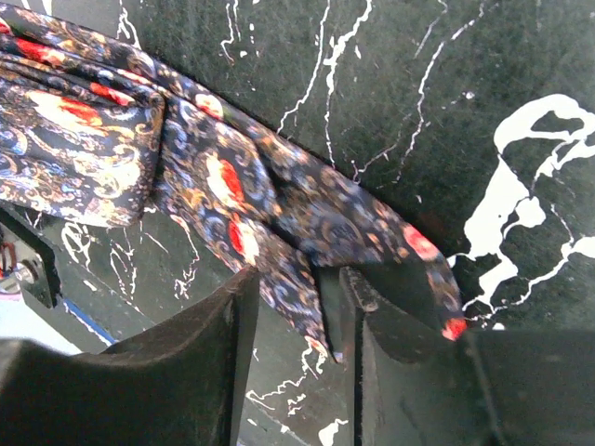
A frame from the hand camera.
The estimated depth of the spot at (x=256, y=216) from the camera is 6.2 in.
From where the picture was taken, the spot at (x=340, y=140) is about 5.1 in away.
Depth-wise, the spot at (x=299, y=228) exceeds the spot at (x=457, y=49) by 2.0 in.
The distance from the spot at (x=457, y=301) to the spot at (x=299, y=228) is 2.4 in.
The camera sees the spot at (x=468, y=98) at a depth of 4.0 in.
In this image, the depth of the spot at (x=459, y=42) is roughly 3.9 in.
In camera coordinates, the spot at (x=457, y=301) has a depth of 5.1 in.
